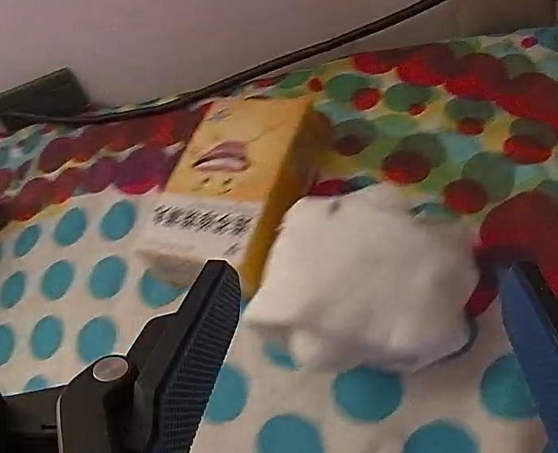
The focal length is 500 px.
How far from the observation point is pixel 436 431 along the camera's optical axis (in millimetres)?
142

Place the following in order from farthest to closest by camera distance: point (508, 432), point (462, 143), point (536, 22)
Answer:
point (536, 22)
point (462, 143)
point (508, 432)

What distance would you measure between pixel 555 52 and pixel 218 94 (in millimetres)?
187

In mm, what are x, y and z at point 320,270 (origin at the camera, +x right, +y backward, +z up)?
(12, -147, -13)

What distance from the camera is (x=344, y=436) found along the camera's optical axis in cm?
15.2

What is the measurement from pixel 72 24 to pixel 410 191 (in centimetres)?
23.9

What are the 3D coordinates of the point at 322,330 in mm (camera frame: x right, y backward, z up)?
(12, -141, -30)

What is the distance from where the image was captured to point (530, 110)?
19.6 centimetres

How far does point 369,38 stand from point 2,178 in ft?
0.872

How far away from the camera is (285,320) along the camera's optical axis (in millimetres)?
146

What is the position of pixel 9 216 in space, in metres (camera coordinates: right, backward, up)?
(-0.174, -0.287, 0.000)

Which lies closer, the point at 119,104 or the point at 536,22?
the point at 536,22

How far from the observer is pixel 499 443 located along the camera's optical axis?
0.132 m

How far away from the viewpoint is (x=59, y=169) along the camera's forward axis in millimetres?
295

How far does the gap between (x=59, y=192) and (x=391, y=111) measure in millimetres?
199

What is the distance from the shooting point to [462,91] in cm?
22.0

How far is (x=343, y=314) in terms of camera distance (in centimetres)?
13.9

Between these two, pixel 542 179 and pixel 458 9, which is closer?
pixel 542 179

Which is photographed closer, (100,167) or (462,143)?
(462,143)

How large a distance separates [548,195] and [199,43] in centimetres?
21.6

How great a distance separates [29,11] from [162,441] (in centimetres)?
30.8

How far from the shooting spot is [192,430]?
0.088 m

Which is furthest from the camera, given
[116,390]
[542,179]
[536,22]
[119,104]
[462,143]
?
[119,104]
